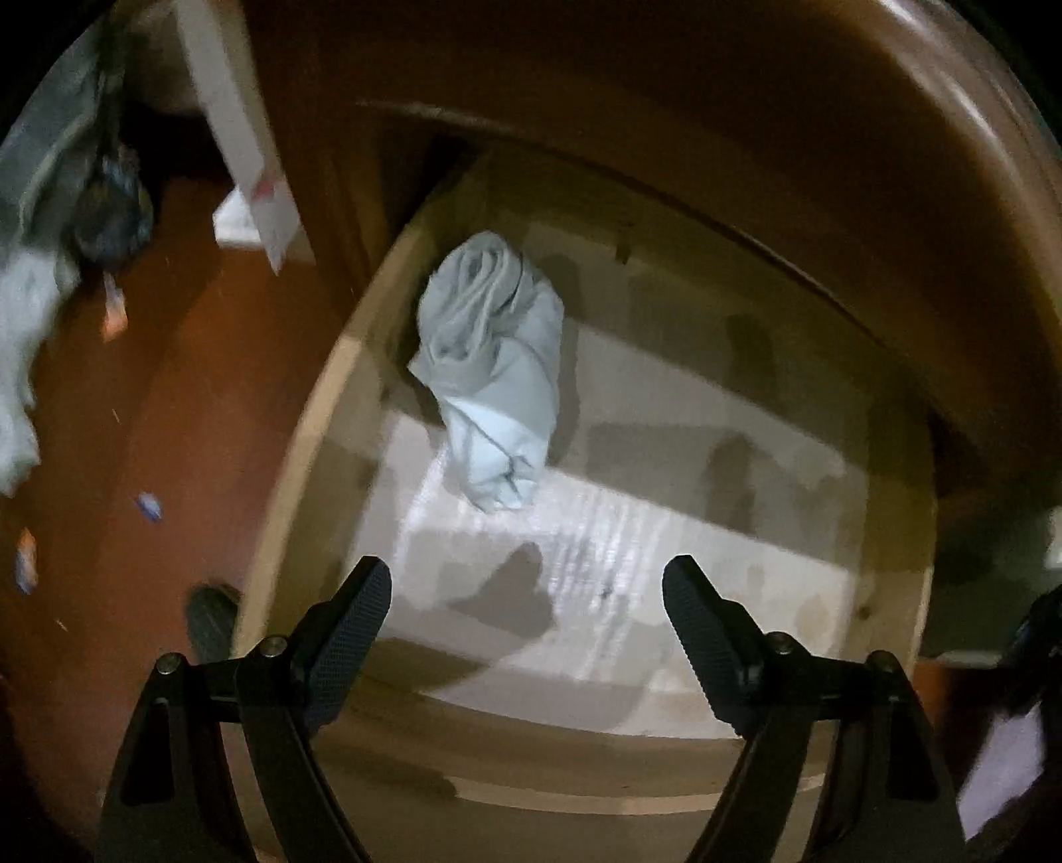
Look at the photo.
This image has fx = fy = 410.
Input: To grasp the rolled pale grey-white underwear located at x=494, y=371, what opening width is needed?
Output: Roughly 6.5 centimeters.
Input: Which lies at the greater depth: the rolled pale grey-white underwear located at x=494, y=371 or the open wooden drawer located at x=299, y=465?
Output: The rolled pale grey-white underwear.
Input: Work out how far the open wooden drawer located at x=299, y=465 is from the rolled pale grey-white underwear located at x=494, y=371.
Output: Roughly 8.2 centimeters in a straight line.
